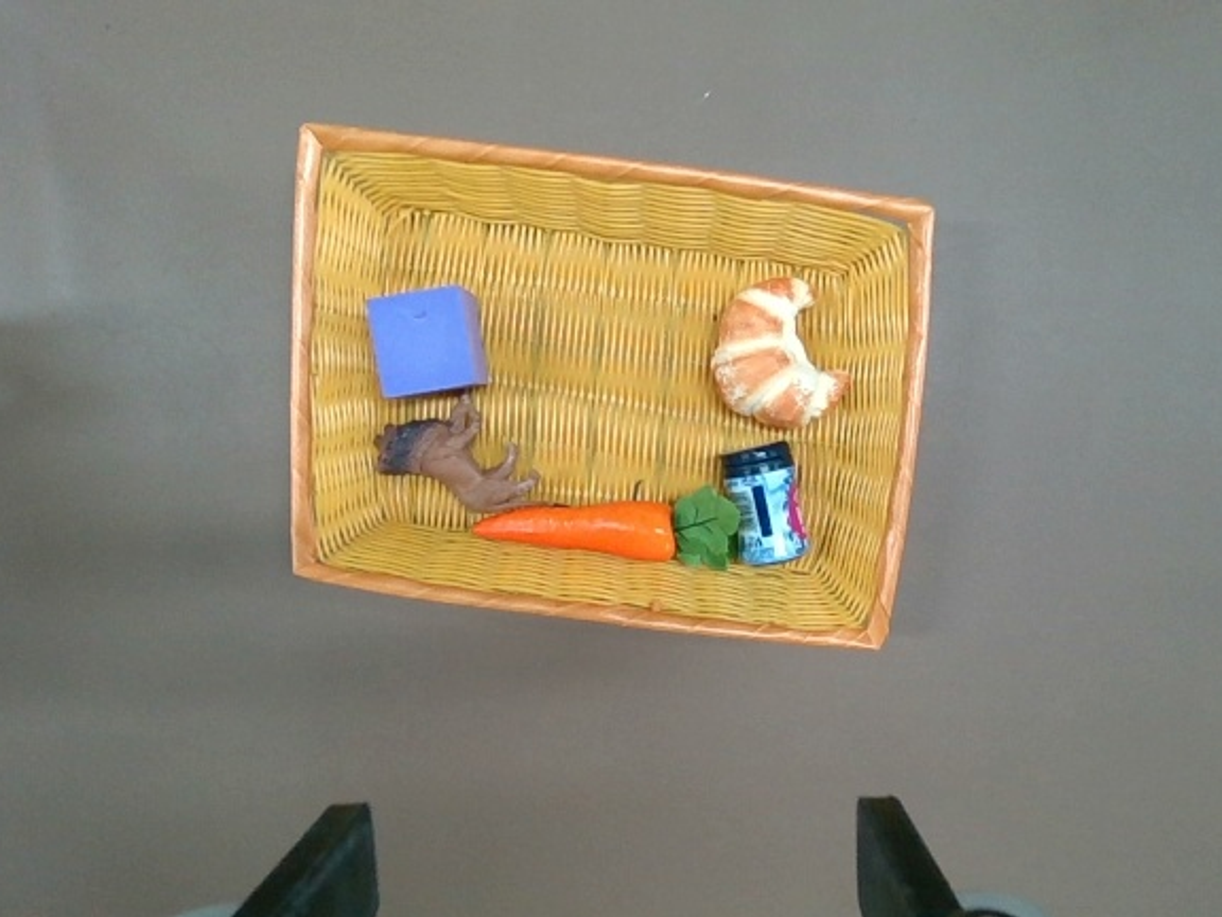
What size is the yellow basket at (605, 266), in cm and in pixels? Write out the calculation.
Real size ≈ 38.7 cm
Opposite edges: (294, 353), (918, 426)
Apparent size = √((918 - 294)² + (426 - 353)²) = 628 px
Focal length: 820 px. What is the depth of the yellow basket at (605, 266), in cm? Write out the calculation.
Depth = focal length × real size / apparent size = 820 × 38.7 / 628 = 50.5 cm
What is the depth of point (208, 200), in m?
0.559
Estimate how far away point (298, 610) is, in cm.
59.1
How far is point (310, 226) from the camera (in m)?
0.477
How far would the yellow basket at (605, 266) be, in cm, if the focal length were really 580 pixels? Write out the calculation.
Depth = focal length × real size / apparent size = 580 × 38.7 / 628 = 35.7 cm
